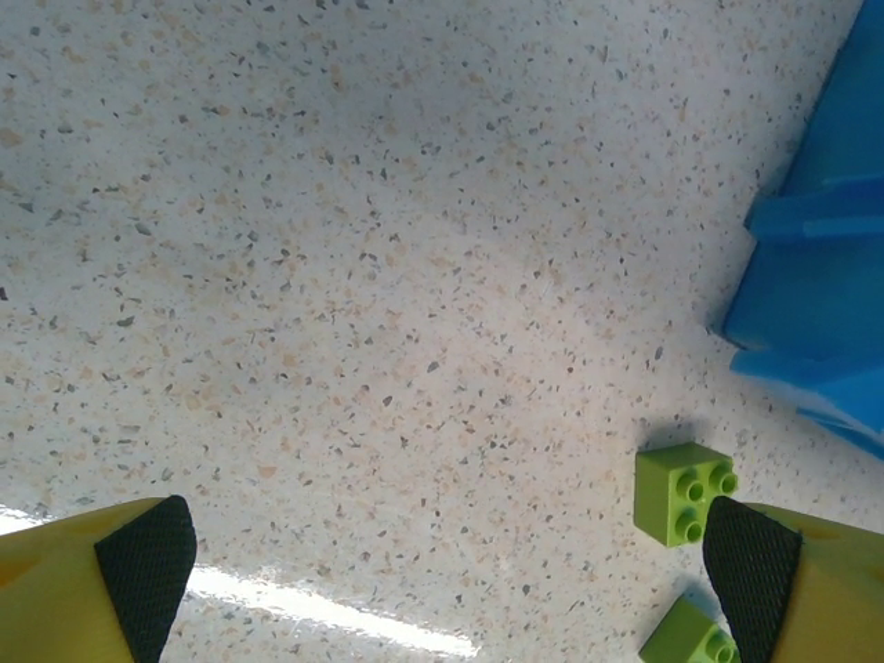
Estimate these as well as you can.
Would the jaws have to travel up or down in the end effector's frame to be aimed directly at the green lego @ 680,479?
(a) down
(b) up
a
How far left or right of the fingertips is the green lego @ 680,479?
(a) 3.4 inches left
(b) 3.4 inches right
b
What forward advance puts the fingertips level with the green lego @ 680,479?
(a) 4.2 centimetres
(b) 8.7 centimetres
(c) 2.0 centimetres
b
